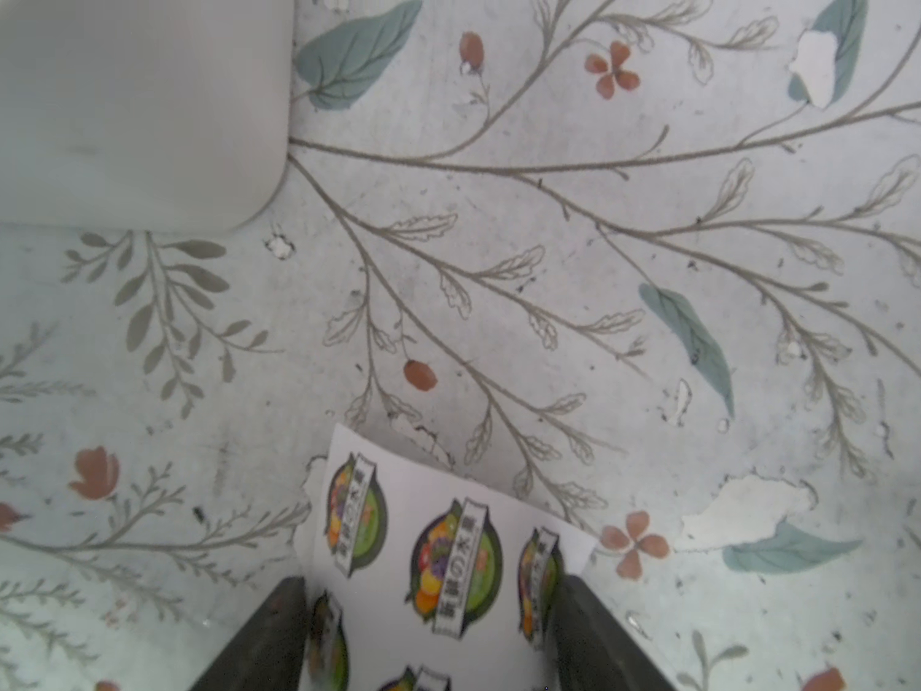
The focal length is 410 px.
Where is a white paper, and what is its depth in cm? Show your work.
Location: (433, 554)
Endpoints: (306, 577), (547, 631)
Size in pixels = sqrt((547 - 306)^2 + (631 - 577)^2) = 247 px
Physical size: about 5.2 cm
Depth = focal length * physical size / size in pixels = 410 * 5.2 / 247 = 8.6 cm
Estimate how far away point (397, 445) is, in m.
0.095
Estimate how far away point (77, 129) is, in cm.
6.2
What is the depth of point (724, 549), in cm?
9.4
